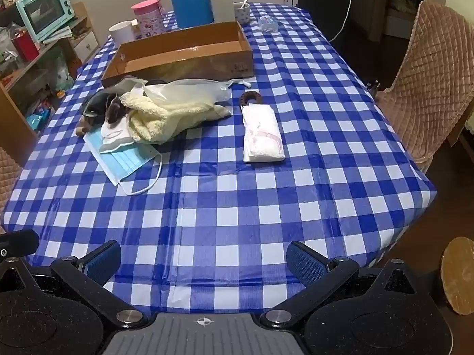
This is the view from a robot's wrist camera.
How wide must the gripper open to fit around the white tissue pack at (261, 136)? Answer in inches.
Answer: About 2.2 in across.
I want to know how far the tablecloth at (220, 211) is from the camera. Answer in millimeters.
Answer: About 339 mm from the camera.
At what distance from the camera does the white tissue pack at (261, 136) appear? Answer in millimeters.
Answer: About 380 mm.
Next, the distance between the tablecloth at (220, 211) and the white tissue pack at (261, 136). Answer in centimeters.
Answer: About 13.5 cm.
